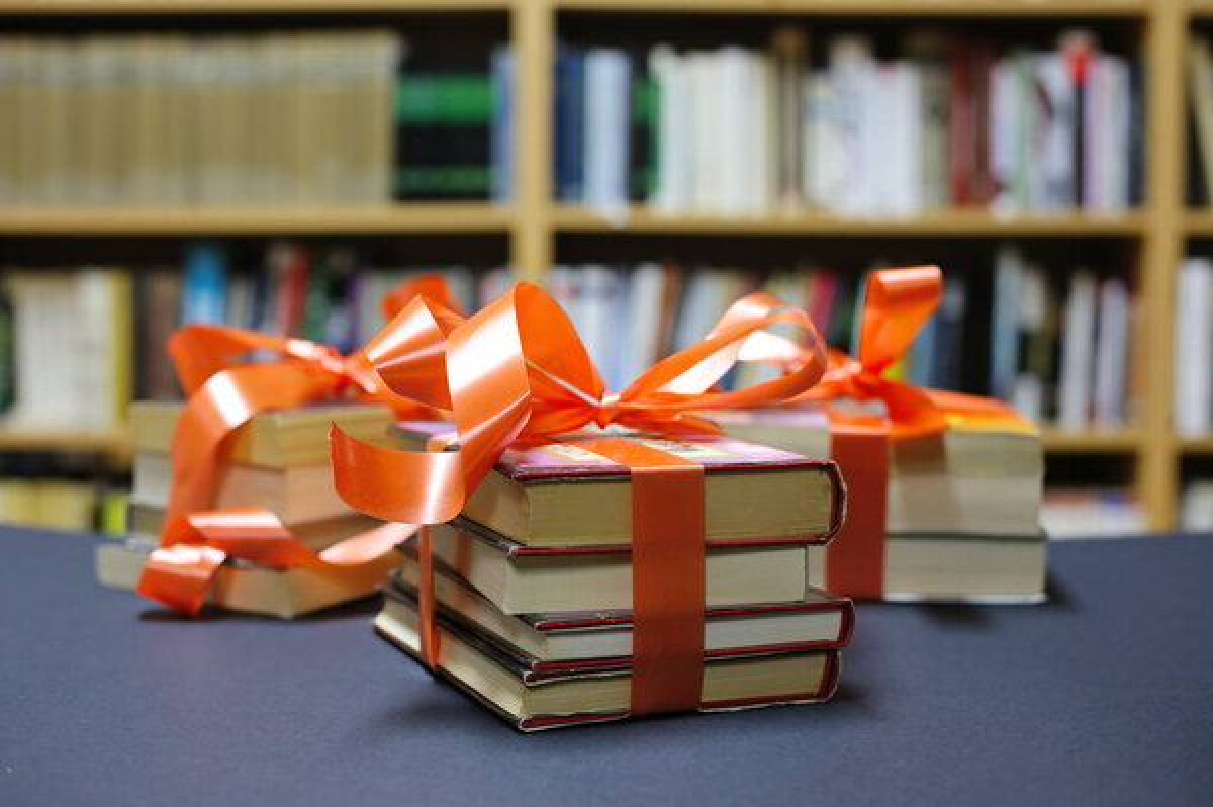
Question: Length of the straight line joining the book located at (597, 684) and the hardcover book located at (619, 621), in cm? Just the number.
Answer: 2.8

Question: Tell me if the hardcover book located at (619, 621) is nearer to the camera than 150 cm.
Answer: yes

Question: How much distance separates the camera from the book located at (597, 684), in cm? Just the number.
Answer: 77.8

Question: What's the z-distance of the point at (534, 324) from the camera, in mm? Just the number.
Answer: 834

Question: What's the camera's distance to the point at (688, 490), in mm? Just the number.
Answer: 783

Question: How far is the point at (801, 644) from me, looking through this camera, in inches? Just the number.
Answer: 31.4

